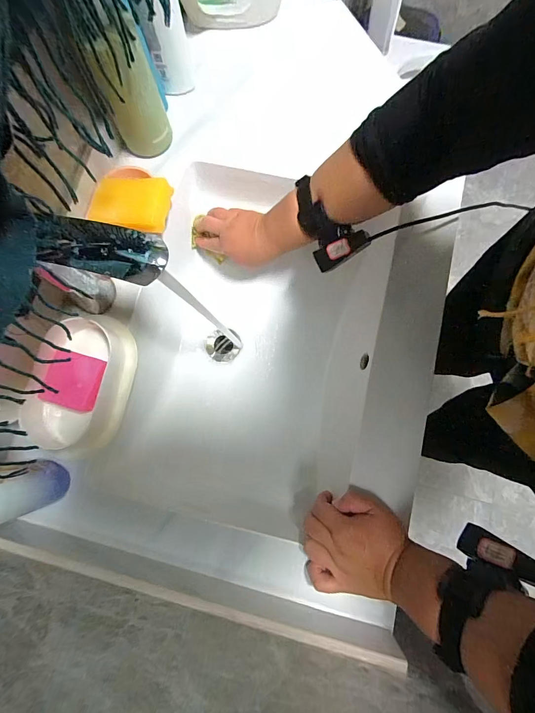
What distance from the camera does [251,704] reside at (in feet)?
0.809

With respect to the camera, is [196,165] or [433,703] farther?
[196,165]

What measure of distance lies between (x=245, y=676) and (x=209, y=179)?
58.4 cm

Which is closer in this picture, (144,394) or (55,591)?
(55,591)

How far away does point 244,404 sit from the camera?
0.562 meters

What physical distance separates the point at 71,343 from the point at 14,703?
1.123ft

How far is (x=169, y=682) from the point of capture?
0.249 meters

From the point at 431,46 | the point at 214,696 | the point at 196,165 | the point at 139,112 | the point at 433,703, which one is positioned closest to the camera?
the point at 214,696

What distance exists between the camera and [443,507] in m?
1.172

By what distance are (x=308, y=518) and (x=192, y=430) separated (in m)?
0.216

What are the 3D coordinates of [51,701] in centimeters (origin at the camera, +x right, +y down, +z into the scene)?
(-13.7, 21.8, 21.4)

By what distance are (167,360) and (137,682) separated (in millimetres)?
398

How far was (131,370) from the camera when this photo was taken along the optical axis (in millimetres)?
439

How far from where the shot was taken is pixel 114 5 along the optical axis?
0.315 m

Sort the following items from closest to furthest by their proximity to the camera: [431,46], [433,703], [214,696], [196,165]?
[214,696], [433,703], [196,165], [431,46]

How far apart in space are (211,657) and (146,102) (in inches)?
23.31

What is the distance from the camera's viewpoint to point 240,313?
593 millimetres

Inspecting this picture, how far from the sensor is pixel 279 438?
1.734 feet

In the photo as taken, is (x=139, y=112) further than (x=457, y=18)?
No

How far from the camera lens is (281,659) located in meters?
0.301

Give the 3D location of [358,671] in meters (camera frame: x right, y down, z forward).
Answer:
(0.083, 0.288, 0.310)

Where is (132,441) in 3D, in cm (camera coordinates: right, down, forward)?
(-19.0, 12.0, 47.6)

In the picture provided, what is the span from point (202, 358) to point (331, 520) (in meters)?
0.327
